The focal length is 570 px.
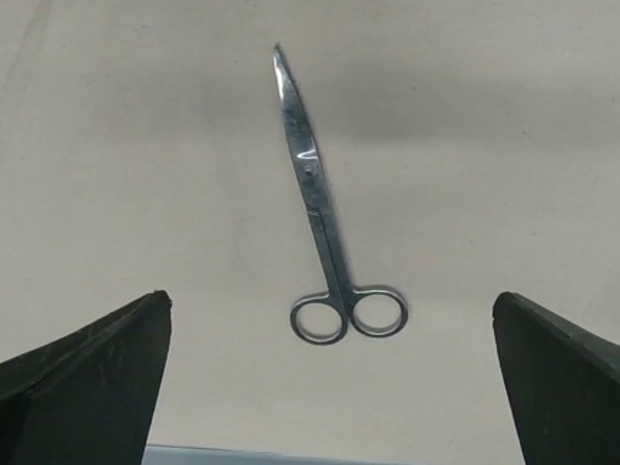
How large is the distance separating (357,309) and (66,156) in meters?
0.14

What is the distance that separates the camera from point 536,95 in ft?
0.64

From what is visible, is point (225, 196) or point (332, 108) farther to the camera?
point (225, 196)

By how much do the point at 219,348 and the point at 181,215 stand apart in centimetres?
7.4

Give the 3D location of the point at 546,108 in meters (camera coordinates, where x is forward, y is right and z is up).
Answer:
(0.197, 0.084, 0.045)

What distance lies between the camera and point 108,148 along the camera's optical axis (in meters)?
0.22

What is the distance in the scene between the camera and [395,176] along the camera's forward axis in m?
0.22

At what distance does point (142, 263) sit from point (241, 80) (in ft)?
0.32

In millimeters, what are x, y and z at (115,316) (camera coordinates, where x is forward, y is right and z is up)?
(125, -42, -18)

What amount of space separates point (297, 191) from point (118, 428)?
12.8 centimetres

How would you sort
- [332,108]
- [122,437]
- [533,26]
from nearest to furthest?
[122,437] < [533,26] < [332,108]

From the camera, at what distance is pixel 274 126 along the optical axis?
21.1 centimetres

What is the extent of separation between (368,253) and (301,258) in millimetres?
29

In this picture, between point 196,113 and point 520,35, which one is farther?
point 196,113

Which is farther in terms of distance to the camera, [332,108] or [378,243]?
[378,243]

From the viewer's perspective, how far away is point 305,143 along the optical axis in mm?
213

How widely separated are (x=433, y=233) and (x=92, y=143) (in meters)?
0.14

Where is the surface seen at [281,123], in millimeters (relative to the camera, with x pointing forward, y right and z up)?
(210, -10, 40)

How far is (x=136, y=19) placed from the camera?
0.20m

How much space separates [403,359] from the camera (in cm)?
26.6

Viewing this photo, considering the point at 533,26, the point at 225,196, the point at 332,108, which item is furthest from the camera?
the point at 225,196

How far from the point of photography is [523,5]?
7.09 inches

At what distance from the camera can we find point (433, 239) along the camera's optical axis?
23.0cm
